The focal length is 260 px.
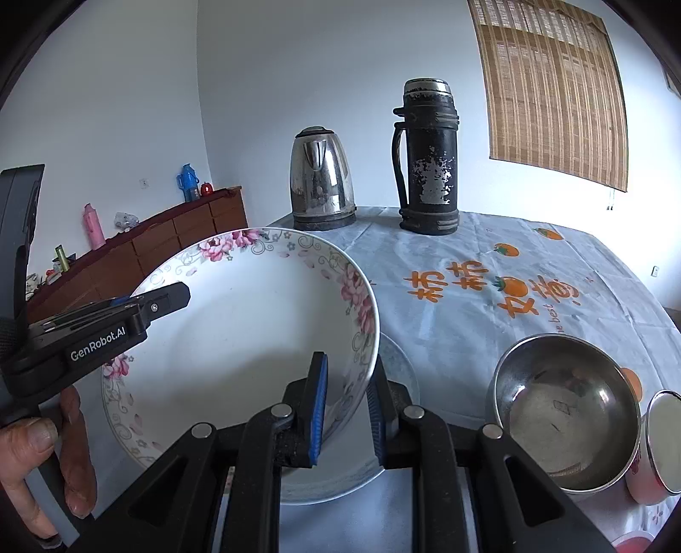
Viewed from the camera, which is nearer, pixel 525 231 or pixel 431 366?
pixel 431 366

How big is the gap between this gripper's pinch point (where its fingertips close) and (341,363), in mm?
4

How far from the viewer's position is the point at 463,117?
128.0cm

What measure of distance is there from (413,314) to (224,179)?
8.711 feet

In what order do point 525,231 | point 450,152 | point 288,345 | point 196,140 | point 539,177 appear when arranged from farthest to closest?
point 196,140, point 539,177, point 525,231, point 450,152, point 288,345

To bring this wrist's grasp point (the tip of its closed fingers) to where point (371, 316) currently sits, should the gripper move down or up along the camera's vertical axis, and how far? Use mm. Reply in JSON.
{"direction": "up", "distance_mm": 25}

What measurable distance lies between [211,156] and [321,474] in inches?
114.40

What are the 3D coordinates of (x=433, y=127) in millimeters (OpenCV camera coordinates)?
(171, -312, 400)

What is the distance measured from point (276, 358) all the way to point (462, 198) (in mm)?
1798

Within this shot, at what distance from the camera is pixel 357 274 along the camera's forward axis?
146 mm

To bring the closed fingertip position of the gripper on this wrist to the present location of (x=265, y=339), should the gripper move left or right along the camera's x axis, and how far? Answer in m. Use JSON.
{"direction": "left", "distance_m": 0.050}

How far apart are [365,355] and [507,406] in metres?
0.11

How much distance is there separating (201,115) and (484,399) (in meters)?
3.09

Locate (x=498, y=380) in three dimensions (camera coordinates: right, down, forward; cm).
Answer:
(9.7, 5.5, 13.6)

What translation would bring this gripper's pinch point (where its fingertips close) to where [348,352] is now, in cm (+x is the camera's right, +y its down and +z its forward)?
(0.2, -0.6, 0.3)

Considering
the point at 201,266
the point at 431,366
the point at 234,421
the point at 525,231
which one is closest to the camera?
the point at 234,421

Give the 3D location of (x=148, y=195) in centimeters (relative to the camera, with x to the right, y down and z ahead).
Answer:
(-174.0, -87.9, 174.3)

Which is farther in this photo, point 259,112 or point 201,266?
point 259,112

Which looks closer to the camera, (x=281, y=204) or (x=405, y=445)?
(x=405, y=445)

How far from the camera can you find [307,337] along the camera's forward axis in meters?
0.15

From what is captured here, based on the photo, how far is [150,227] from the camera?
1.49m

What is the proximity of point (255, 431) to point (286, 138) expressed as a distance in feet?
7.28

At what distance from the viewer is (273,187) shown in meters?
2.12

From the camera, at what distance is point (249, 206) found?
2.33 m

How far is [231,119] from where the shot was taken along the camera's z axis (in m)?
1.89

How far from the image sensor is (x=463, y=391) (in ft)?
0.64

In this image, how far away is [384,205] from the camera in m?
1.81
